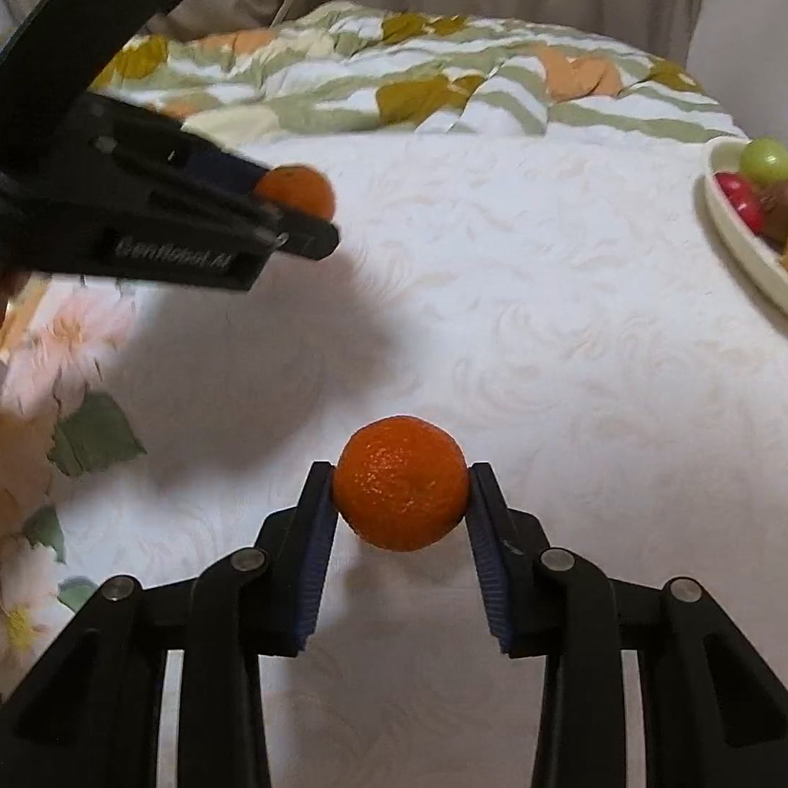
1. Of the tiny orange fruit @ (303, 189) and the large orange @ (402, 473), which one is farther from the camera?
the tiny orange fruit
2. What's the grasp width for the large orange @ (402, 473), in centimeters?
3.3 centimeters
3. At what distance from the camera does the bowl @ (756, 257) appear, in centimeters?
18.2 centimeters
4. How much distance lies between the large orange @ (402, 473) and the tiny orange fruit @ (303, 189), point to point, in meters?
0.126 meters
